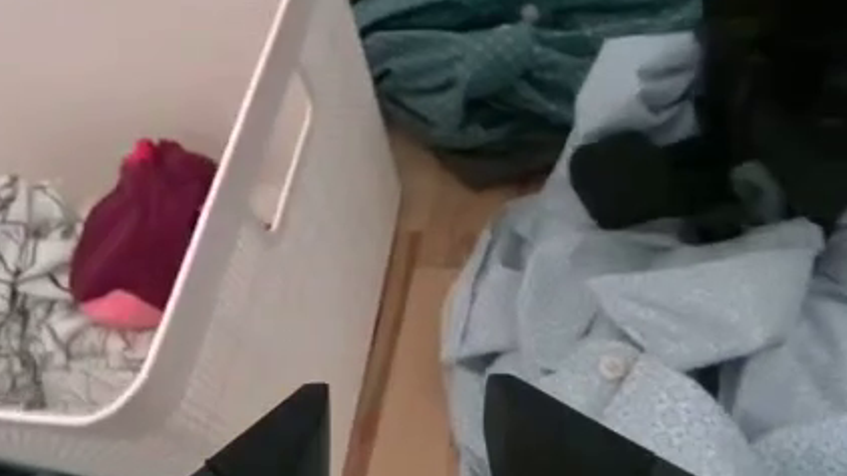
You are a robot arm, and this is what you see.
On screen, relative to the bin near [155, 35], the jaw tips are lower.
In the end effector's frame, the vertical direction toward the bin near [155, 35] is up.
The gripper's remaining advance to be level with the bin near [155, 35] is 36 cm.
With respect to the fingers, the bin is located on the left.
